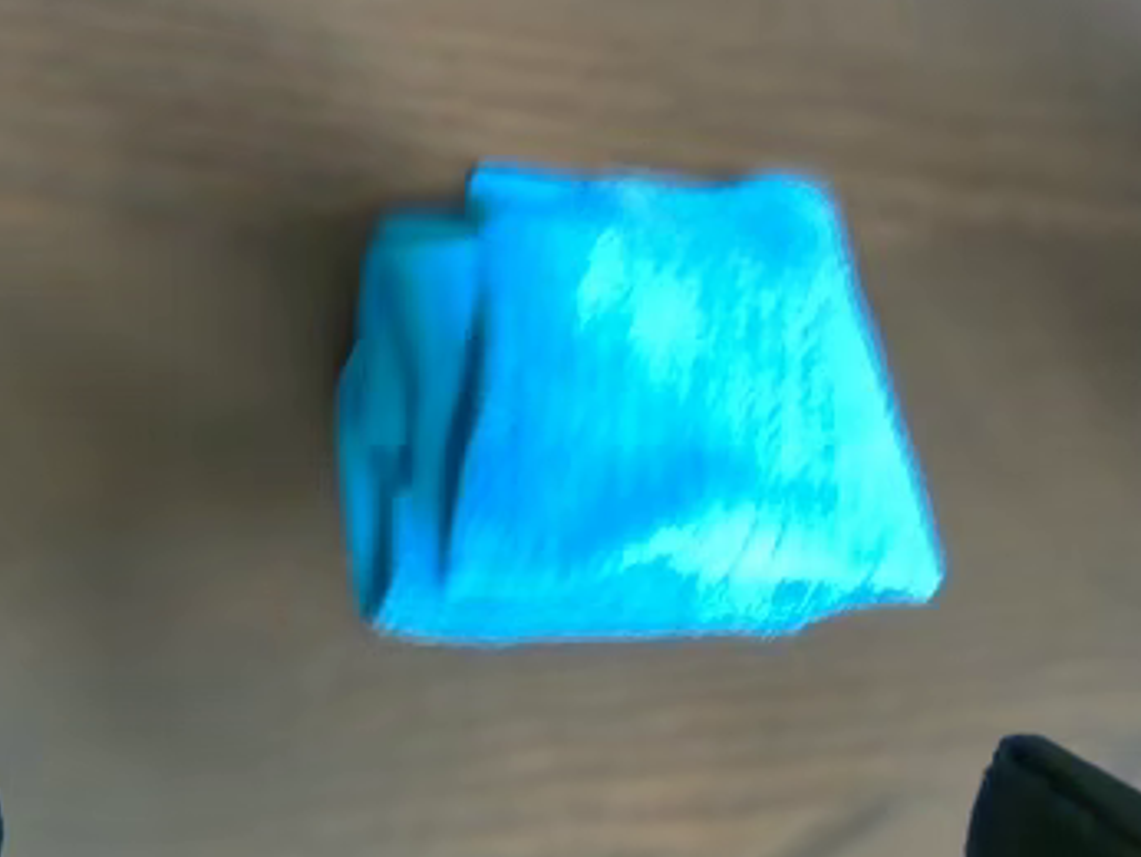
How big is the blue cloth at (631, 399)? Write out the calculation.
Actual size ~ 15.0 cm
Endpoints: (340, 410), (887, 391)
Size in pixels = sqrt((887 - 340)**2 + (410 - 391)**2) = 547 px
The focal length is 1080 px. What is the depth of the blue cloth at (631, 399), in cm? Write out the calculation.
Depth = focal length * actual size / size in pixels = 1080 * 15.0 / 547 = 29.6 cm
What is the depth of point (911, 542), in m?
0.284
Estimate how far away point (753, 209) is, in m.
0.320
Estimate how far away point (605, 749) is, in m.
0.283
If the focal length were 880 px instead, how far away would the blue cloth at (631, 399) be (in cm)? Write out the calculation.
Depth = focal length * actual size / size in pixels = 880 * 15.0 / 547 = 24.1 cm
